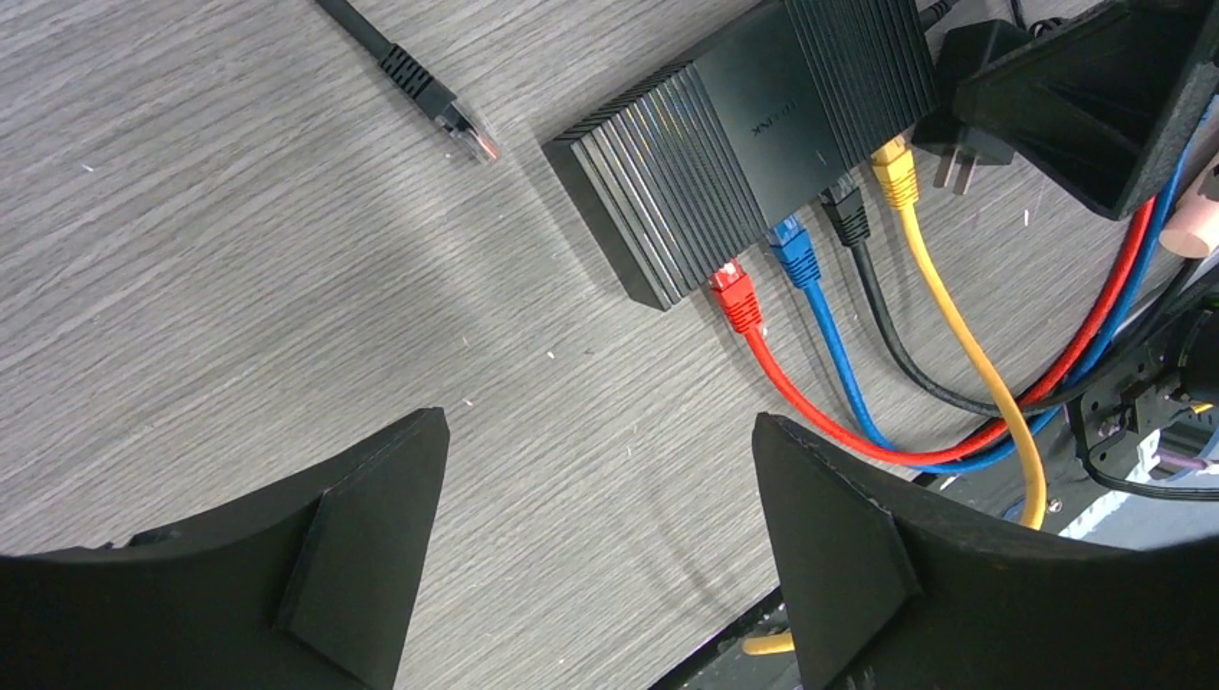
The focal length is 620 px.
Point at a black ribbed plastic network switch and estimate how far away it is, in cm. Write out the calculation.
Position in the image: (713, 150)
Opposite edges: (701, 41), (806, 201)
Size in pixels = √((806 - 701)² + (201 - 41)²) = 191 px
Actual size ≈ 6.7 cm
Distance from the camera = focal length · actual size / size in pixels = 620 · 6.7 / 191 = 21.7 cm
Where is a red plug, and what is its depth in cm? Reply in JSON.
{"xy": [733, 293], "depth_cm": 23.4}
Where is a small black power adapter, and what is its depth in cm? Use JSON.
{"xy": [983, 42], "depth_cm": 23.7}
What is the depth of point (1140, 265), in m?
0.344
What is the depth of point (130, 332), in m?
0.181
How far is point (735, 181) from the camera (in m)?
0.213
